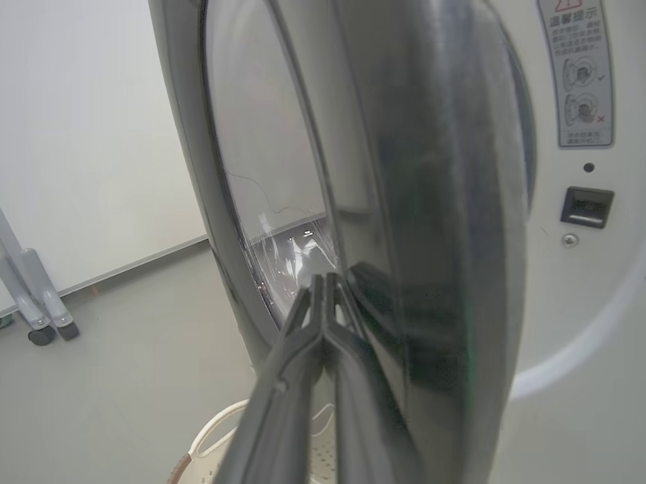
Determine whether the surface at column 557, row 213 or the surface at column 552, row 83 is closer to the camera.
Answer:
the surface at column 552, row 83
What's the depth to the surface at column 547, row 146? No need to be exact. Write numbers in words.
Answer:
seventeen centimetres
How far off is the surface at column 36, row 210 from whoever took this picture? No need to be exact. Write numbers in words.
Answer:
eighty-eight centimetres
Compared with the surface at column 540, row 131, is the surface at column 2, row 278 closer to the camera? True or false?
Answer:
false
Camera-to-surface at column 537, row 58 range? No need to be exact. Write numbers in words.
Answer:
sixteen centimetres
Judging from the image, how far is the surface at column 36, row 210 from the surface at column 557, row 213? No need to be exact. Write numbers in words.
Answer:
one hundred fifteen centimetres
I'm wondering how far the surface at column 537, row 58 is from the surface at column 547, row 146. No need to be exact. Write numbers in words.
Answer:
four centimetres
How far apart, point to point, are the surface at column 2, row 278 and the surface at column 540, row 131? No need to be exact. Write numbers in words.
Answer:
one hundred twenty-one centimetres
